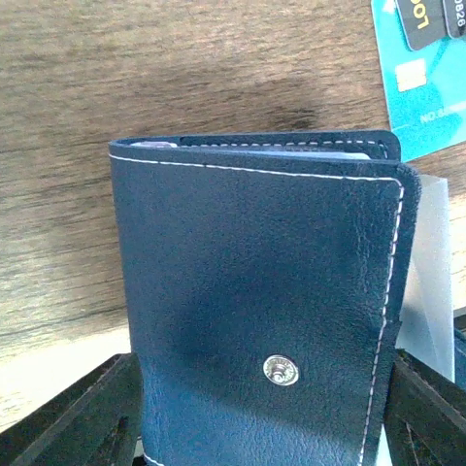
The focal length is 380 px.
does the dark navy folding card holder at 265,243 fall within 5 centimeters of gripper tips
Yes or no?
yes
